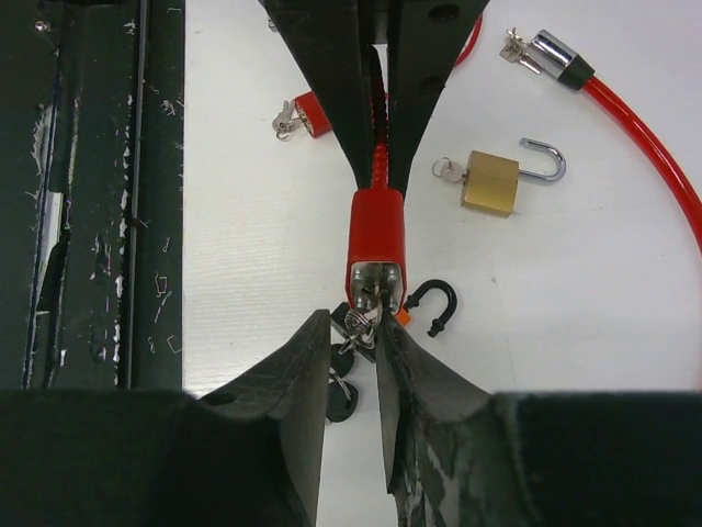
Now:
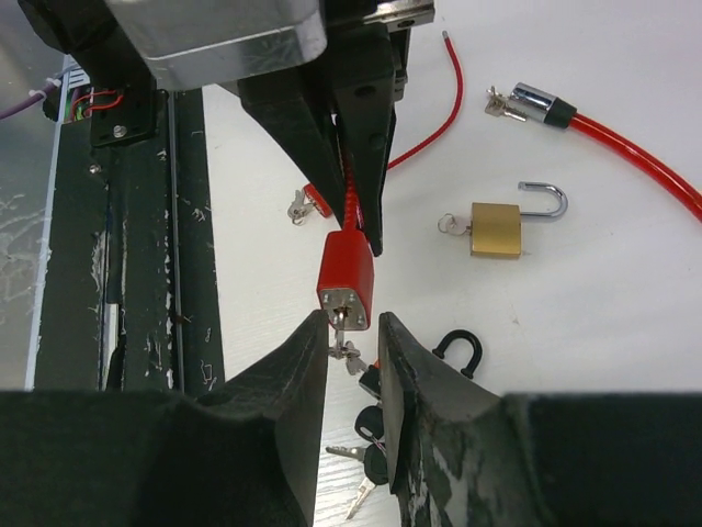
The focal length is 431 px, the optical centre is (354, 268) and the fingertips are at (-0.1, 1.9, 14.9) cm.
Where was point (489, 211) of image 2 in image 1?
[488, 163]
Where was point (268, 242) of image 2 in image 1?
[246, 153]
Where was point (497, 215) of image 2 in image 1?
[495, 169]
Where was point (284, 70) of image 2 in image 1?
out of view
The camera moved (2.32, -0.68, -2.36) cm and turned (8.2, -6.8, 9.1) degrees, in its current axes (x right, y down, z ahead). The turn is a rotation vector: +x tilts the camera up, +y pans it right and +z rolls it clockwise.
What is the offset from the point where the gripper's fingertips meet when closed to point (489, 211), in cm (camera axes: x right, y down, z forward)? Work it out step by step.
Same point in image 1: (488, 163)
Lens distortion: small
With the camera's turn undone = (488, 163) rotated by (-8.2, 6.8, -9.1) degrees = (528, 199)
Disparity in x = 528 − 489 = 39 px
Pixels from centre = 528 − 354 = 174 px
Depth = (focal length × move right − pixels from centre × move ahead) ÷ disparity = (431 × 2.32 − 174 × (-2.36)) ÷ 39 = (999.92 − (-410.64)) ÷ 39 = 1410.56 ÷ 39 = 36.2 cm
Right of the camera = (x − centre x) × depth ÷ focal length = (489 − 354) × 36.2 ÷ 431 = 11.3 cm
Down from the camera = (y − centre y) × depth ÷ focal length = (211 − 268) × 36.2 ÷ 431 = -4.8 cm
Offset = (right, down, depth) − fingertips = (11.3, -4.8, 36.2) − (-0.1, 1.9, 14.9) = (11.4, -6.7, 21.3) cm
Between the fingers? no
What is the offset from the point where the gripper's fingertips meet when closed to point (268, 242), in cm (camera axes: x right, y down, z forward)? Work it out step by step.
Same point in image 1: (246, 153)
Lens distortion: small
With the camera's turn undone = (246, 153) rotated by (-8.2, 6.8, -9.1) degrees = (290, 232)
Disparity in x = 290 − 268 = 22 px
Pixels from centre = 290 − 354 = -64 px
Depth = (focal length × move right − pixels from centre × move ahead) ÷ disparity = (431 × 2.32 − (-64) × (-2.36)) ÷ 22 = (999.92 − 151.04) ÷ 22 = 848.88 ÷ 22 = 38.6 cm
Right of the camera = (x − centre x) × depth ÷ focal length = (268 − 354) × 38.6 ÷ 431 = -7.7 cm
Down from the camera = (y − centre y) × depth ÷ focal length = (242 − 268) × 38.6 ÷ 431 = -2.3 cm
Offset = (right, down, depth) − fingertips = (-7.7, -2.3, 38.6) − (-0.1, 1.9, 14.9) = (-7.6, -4.2, 23.7) cm
Between the fingers? no
